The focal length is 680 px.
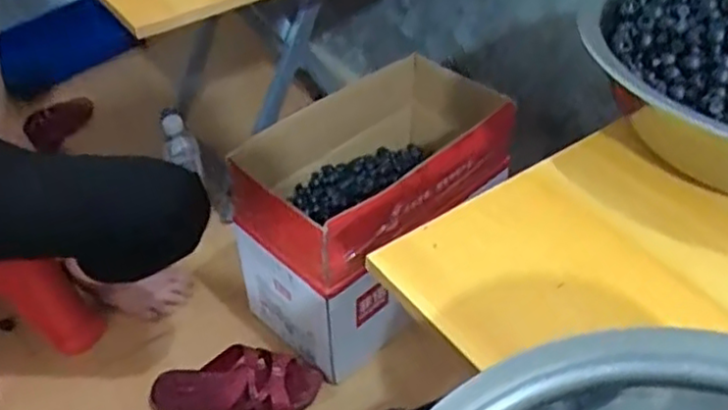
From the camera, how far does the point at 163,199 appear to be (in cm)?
78.6

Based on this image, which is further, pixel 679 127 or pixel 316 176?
pixel 316 176

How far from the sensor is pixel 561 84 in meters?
1.095

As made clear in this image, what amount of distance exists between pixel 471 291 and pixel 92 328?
0.750 m

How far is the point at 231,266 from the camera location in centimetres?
118.7

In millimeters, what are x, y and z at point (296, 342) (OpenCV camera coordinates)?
(-98, 200, 992)

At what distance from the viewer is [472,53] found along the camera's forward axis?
121.8 cm

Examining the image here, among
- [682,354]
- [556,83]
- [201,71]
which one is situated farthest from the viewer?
[201,71]

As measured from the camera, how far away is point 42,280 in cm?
92.6

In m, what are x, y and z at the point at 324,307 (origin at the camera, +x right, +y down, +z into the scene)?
(-0.054, 0.140, 0.935)

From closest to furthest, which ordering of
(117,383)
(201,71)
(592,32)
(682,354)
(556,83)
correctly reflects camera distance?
(682,354)
(592,32)
(117,383)
(556,83)
(201,71)

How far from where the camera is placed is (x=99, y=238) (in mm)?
796

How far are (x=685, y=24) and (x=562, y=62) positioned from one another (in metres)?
0.503

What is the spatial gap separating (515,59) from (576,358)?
923 mm

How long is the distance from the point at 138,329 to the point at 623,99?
0.807 metres

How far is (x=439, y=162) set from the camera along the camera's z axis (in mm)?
898

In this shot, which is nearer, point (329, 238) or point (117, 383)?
point (329, 238)

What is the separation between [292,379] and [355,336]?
0.367 feet

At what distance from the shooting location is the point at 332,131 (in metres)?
1.053

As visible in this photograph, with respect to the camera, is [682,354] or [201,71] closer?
[682,354]

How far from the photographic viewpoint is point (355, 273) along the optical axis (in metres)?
0.873

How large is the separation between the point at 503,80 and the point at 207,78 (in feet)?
2.378

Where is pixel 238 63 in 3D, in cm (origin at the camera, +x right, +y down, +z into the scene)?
(-28.6, -32.4, 156.2)
